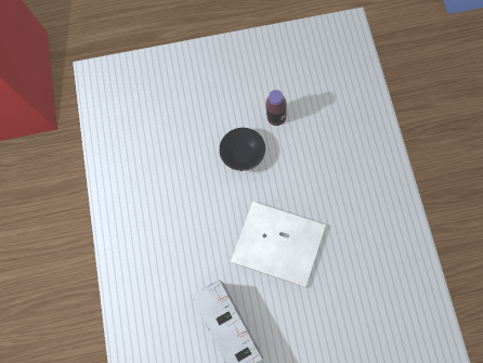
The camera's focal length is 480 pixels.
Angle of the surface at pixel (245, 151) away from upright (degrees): 89
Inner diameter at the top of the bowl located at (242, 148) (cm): 10.1
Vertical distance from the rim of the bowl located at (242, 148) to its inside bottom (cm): 2.6
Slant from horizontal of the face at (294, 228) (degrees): 1
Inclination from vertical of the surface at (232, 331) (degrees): 90
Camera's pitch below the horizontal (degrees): 71
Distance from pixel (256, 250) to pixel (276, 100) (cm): 32.6
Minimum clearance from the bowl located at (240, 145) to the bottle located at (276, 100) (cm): 4.4
